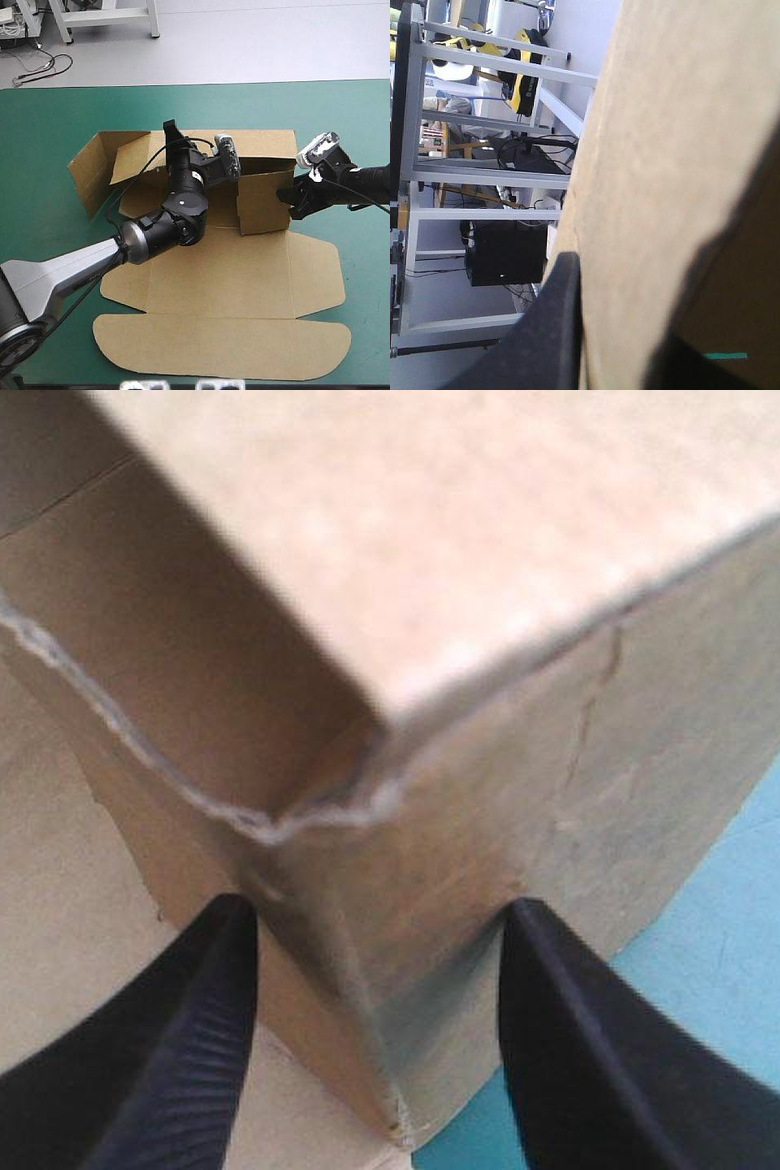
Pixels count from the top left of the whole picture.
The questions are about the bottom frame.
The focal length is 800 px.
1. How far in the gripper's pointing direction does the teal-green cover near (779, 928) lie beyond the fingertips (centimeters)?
9.7
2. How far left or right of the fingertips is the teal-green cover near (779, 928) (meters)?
0.117 to the right
